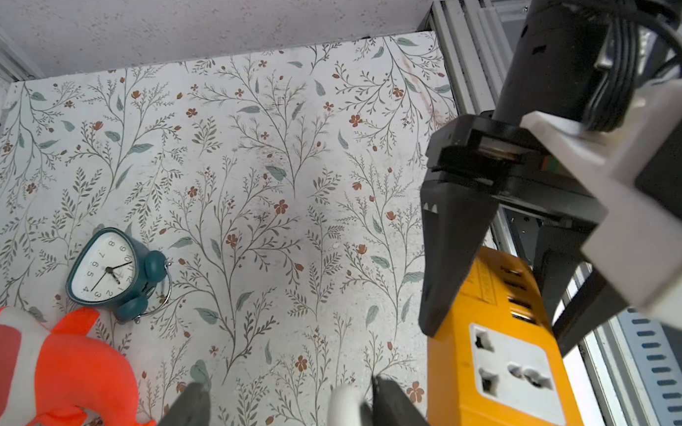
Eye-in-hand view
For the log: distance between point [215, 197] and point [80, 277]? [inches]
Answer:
7.0
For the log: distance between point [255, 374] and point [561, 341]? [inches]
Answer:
11.7
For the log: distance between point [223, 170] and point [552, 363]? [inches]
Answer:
16.0
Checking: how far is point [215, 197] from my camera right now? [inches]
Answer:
17.0
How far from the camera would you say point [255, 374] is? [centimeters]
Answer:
35.9
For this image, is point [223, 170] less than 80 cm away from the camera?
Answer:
yes
